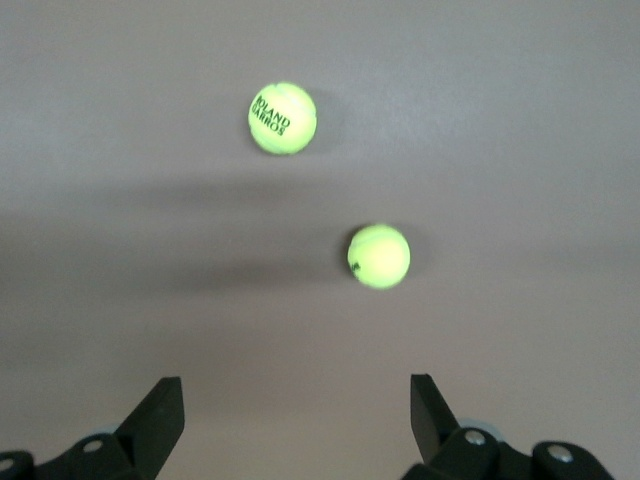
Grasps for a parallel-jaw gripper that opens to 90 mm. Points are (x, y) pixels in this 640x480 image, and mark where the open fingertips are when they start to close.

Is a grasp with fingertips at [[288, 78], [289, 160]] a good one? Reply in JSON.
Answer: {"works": true}

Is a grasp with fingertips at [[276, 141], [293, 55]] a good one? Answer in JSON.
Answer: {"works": false, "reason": "finger_hits_object"}

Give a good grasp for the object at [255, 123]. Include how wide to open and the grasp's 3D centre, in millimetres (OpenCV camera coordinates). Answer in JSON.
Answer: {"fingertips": [[257, 156], [309, 82]], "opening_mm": 90, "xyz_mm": [-39, -122, 390]}

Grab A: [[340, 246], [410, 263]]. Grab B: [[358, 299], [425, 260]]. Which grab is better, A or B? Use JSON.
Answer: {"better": "A", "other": "slips"}

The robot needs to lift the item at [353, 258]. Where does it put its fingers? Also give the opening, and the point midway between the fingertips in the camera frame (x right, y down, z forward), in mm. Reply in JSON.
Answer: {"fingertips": [[342, 272], [412, 234]], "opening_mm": 87, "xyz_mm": [61, 13, 427]}

